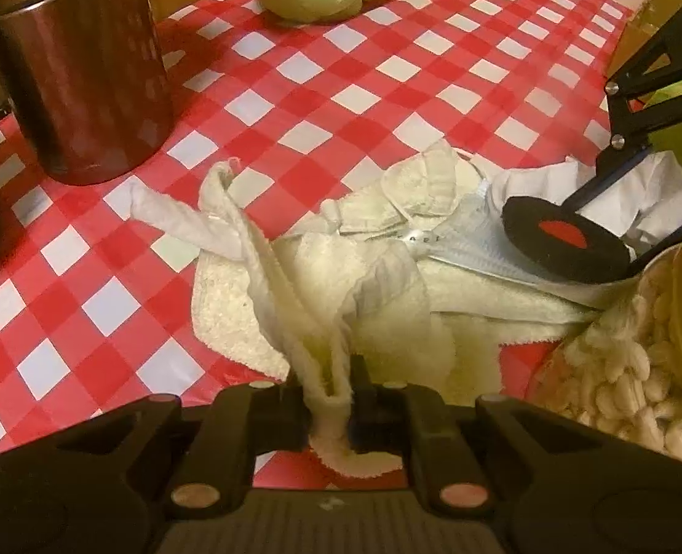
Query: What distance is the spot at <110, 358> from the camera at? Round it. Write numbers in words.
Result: Twenty-two centimetres.
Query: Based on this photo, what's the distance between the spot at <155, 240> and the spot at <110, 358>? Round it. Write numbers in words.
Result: Eight centimetres.
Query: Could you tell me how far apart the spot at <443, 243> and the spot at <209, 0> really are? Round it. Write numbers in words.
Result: Thirty-six centimetres.
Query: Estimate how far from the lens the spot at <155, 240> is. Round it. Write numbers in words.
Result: Twenty-six centimetres.
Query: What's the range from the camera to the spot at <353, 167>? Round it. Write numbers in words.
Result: Twenty-nine centimetres.
